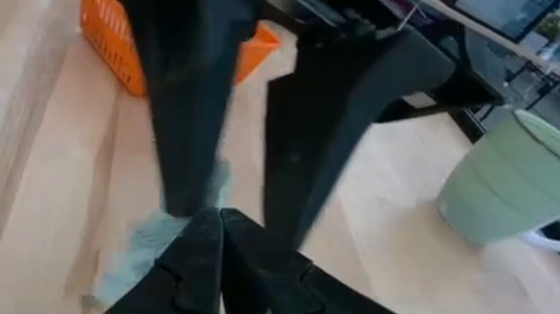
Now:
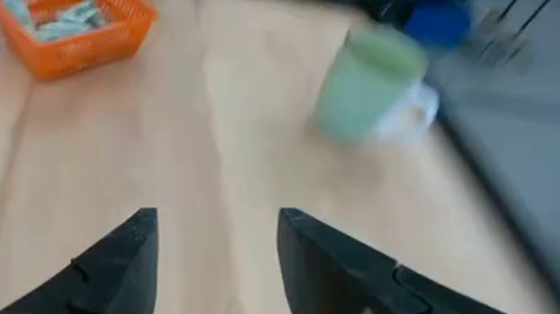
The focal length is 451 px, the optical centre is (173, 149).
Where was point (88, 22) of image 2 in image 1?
hidden
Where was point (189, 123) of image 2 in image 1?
hidden
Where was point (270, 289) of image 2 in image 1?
out of view
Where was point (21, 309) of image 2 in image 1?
on the gripper
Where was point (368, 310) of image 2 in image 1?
on the gripper
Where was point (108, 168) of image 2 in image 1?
hidden
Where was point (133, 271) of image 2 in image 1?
on the gripper
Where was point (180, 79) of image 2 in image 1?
hidden
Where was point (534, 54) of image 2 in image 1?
hidden
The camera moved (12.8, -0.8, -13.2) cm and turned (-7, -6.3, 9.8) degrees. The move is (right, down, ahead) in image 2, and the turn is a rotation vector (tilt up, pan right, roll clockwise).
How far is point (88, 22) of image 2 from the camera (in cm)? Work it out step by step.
Match in image 1: hidden, so can't triangulate
Depth ≈ 50.7 cm
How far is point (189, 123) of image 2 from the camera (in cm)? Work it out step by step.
Match in image 1: hidden, so can't triangulate
Depth ≈ 46.8 cm
